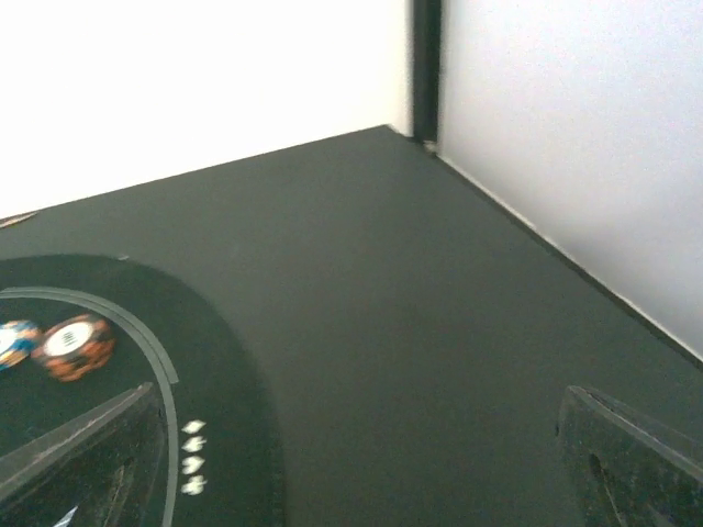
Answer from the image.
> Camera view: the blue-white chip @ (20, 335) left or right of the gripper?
left
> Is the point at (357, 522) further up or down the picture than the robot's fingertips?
down
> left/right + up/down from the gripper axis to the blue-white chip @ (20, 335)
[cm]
22.5 cm left, 9.5 cm down
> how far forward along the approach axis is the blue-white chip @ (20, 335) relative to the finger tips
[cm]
16.0 cm
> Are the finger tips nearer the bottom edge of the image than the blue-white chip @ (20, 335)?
yes
